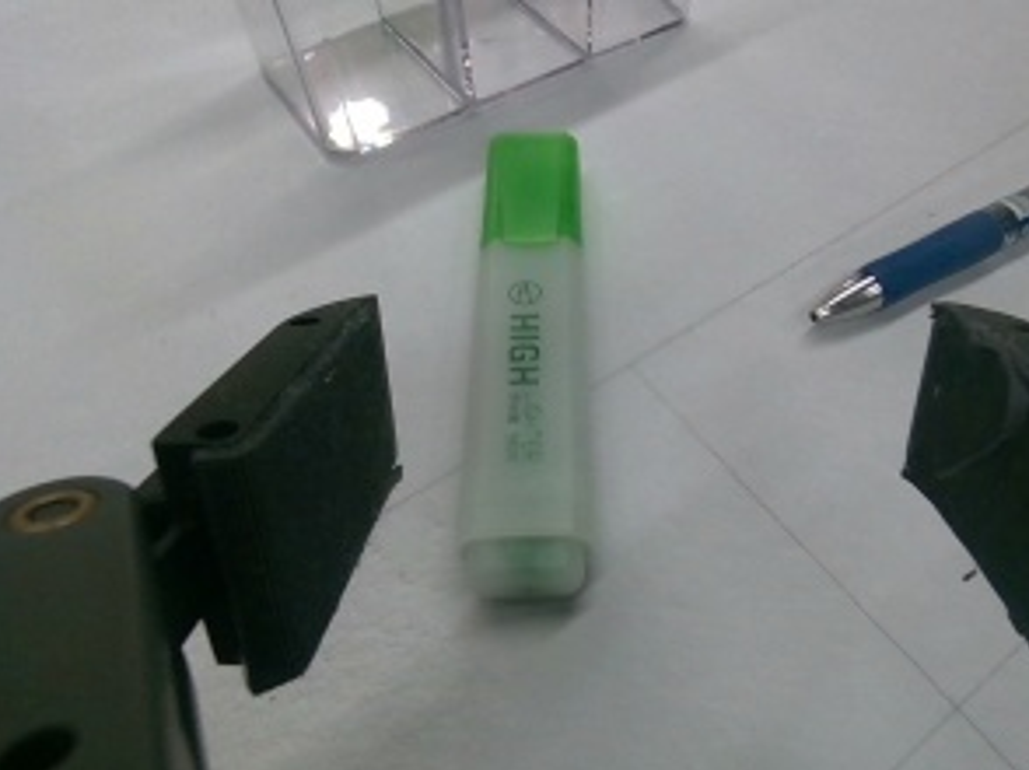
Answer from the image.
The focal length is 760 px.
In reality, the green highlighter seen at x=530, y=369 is 2.3 cm wide.
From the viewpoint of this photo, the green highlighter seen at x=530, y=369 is 15.3 cm away.
